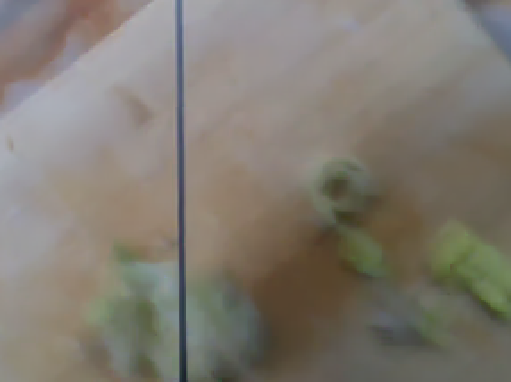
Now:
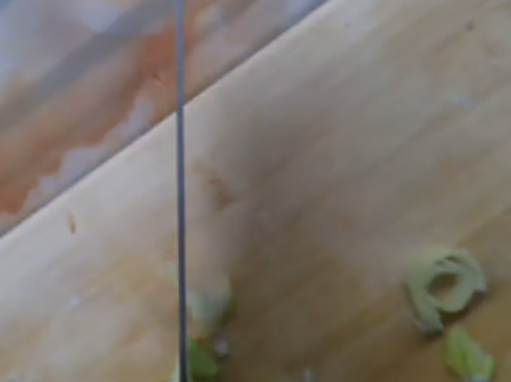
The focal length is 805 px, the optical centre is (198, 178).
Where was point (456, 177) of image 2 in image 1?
[346, 92]
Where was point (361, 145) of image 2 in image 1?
[262, 67]
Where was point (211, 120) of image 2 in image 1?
[131, 49]
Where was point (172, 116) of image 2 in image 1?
[95, 48]
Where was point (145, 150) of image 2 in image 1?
[74, 77]
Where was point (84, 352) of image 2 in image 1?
[25, 257]
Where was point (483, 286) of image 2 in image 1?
[374, 189]
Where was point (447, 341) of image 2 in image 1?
[344, 240]
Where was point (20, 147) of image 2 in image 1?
out of view
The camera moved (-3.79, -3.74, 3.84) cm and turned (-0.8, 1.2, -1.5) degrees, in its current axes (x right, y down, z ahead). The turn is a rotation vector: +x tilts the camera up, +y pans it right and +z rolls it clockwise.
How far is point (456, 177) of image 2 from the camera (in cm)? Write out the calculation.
Match in image 1: (346, 92)
Lens distortion: small
With the camera's turn undone = (346, 92) rotated by (0.8, -1.2, 1.5) degrees = (331, 85)
Shift in x = 331 - 456 = -125 px
Pixels from centre = 331 - 198 = 133 px
Depth = (focal length · move right - pixels from centre · move ahead) / shift = (805 · (-3.79) - 133 · 3.84) / (-125) = (-3050.95 - 510.72) / (-125) = -3561.67 / (-125) = 28.5 cm
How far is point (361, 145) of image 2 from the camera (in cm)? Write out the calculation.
Match in image 1: (262, 67)
Lens distortion: small
With the camera's turn undone = (262, 67) rotated by (0.8, -1.2, 1.5) degrees = (248, 57)
Shift in x = 248 - 361 = -113 px
Pixels from centre = 248 - 198 = 50 px
Depth = (focal length · move right - pixels from centre · move ahead) / shift = (805 · (-3.79) - 50 · 3.84) / (-113) = (-3050.95 - 192) / (-113) = -3242.95 / (-113) = 28.7 cm
